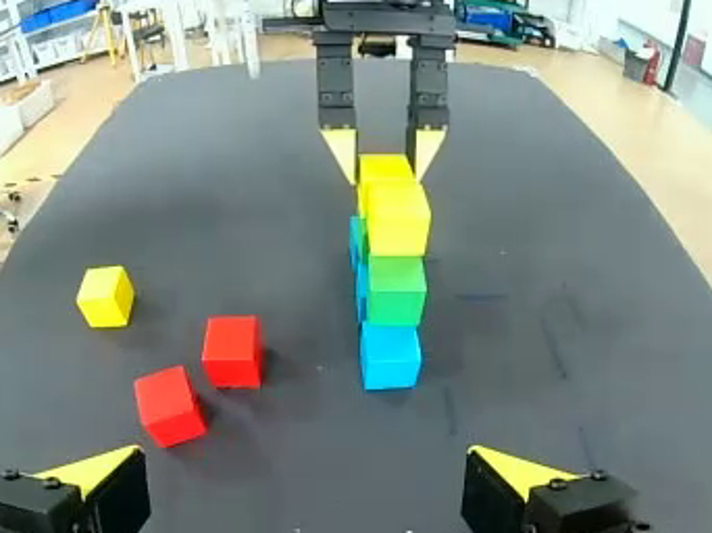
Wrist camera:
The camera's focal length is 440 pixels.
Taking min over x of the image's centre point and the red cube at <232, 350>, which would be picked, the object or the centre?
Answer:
the object
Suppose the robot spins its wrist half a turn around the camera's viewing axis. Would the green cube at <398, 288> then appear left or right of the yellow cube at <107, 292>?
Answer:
left
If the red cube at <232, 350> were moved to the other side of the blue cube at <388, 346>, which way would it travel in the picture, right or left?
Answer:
right
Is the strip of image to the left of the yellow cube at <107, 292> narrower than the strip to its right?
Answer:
yes
